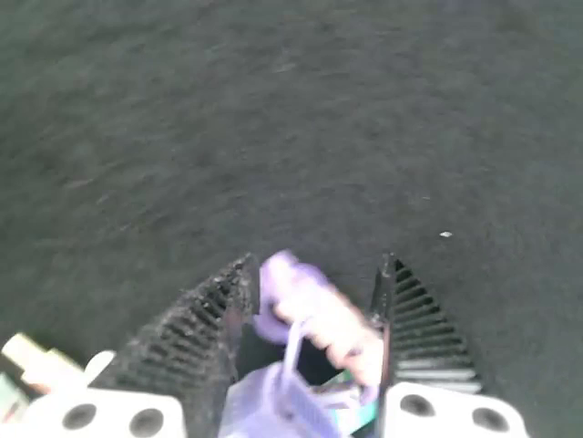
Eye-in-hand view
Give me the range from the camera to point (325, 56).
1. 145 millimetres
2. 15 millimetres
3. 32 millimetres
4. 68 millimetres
1.
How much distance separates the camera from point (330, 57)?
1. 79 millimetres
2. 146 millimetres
2.
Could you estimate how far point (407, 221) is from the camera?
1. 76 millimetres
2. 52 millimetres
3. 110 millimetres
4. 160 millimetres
4.
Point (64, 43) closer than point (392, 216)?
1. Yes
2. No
1.
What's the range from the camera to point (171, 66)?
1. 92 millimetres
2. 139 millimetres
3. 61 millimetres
2.
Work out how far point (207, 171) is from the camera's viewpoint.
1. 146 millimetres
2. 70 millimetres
1.
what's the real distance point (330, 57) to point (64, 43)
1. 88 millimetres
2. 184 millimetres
1.
